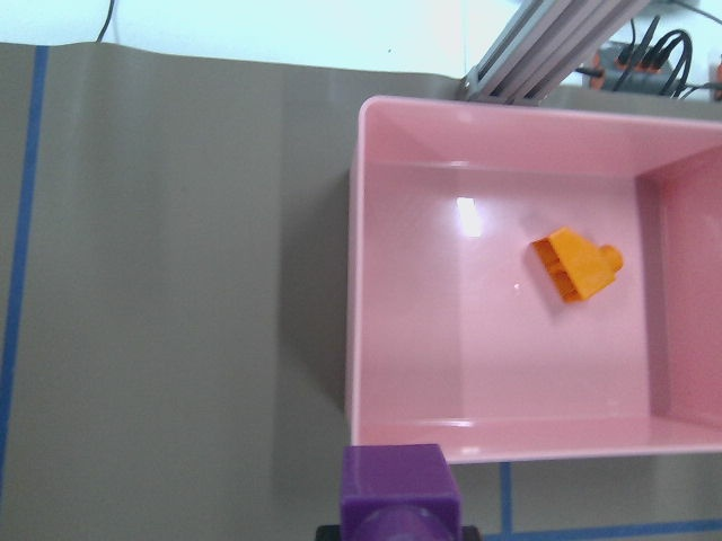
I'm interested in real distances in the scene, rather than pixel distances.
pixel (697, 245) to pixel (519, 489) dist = 26.6 cm
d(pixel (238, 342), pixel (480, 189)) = 25.0 cm
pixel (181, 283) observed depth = 42.5 cm
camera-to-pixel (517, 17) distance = 38.7 cm
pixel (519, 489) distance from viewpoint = 44.9 cm
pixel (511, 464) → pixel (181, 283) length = 31.7 cm
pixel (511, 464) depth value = 45.1 cm
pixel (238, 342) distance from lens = 42.6 cm
